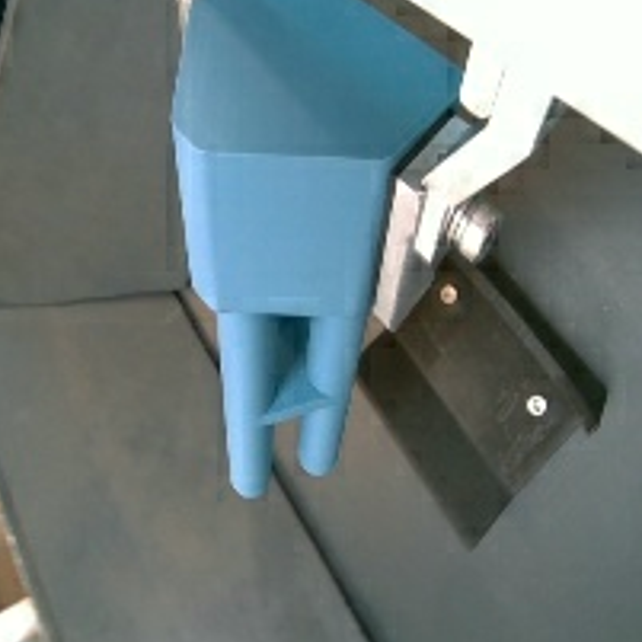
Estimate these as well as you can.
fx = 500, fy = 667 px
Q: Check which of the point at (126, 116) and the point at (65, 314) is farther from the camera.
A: The point at (65, 314).
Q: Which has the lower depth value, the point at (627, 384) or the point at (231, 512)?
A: The point at (627, 384).
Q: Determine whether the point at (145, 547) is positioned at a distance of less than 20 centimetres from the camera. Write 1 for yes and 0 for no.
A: 0
